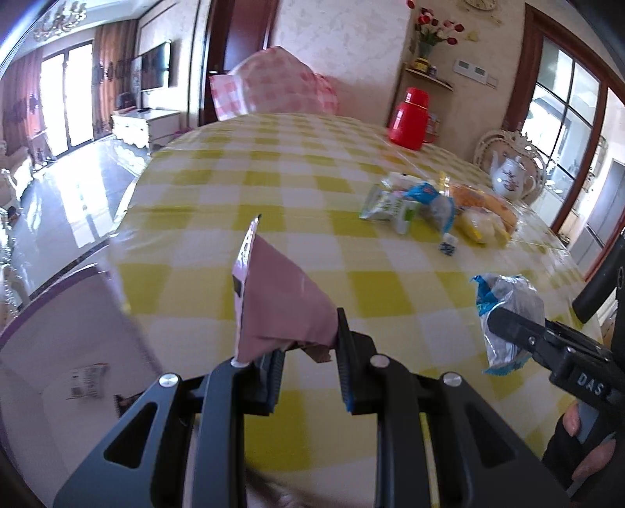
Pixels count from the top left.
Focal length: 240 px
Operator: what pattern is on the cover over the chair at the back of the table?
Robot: pink and white checks
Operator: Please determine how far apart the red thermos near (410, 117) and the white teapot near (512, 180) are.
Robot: 0.429 m
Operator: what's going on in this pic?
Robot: A gripper holds a pink packet over a table with a yellow and white checked cover, with more packets, a red flask and a second gripper nearby in a bright home.
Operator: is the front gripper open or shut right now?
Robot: It's partly closed, with its jaws pinching a pink packet.
